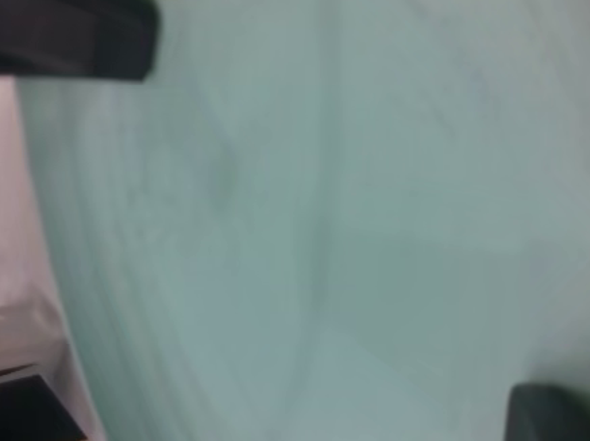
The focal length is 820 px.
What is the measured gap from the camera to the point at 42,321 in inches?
50.36

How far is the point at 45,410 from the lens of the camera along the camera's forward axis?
1.251 m

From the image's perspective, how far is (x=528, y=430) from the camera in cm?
11.2

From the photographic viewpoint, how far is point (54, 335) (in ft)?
4.129

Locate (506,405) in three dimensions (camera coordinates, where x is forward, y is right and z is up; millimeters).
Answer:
(132, 34, -29)

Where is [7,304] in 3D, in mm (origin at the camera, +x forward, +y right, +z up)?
(1351, -478, -139)

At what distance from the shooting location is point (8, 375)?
1.242 metres

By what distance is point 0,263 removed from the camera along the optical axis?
4.454 feet

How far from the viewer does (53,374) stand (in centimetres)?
127.3

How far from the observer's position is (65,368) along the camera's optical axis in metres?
1.243

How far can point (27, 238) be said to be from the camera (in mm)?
534
